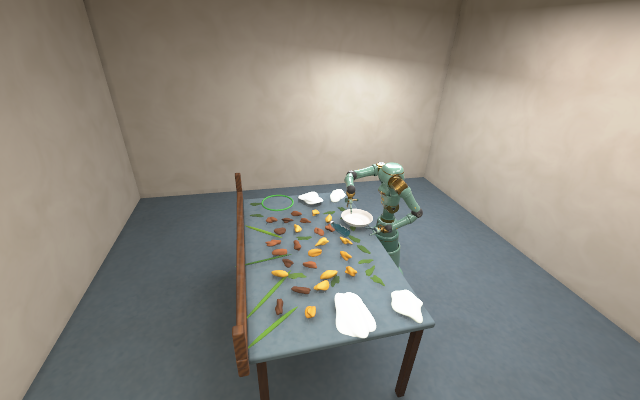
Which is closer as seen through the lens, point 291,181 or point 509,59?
point 509,59

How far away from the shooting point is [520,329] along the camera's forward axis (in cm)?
250.1

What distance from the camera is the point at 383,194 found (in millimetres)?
2352

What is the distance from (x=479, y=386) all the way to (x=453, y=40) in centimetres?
422.6

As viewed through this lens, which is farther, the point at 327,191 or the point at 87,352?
the point at 327,191

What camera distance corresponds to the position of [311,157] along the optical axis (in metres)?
4.55

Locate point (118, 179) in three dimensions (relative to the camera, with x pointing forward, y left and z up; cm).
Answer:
(357.7, 241.9, 24.6)

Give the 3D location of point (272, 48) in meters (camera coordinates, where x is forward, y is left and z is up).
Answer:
(3.731, 0.595, 1.897)

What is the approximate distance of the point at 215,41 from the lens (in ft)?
11.66

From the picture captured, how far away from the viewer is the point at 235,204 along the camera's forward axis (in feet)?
13.68

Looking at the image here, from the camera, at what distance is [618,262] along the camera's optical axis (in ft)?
8.27

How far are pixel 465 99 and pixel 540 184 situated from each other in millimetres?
1579

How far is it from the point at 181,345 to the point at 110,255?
1.54 metres

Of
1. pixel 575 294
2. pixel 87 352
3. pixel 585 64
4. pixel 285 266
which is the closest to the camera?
pixel 285 266

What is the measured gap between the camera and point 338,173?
479.9 centimetres

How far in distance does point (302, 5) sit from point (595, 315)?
14.436 ft

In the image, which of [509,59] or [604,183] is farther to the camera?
[509,59]

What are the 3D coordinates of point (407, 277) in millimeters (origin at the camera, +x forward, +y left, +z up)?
(3003, -882, -781)

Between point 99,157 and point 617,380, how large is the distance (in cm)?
492.0

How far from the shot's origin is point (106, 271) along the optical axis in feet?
9.62

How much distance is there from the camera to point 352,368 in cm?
215.6

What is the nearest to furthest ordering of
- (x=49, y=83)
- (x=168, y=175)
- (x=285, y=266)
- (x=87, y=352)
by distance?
(x=285, y=266)
(x=87, y=352)
(x=49, y=83)
(x=168, y=175)

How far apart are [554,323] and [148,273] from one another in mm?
3739
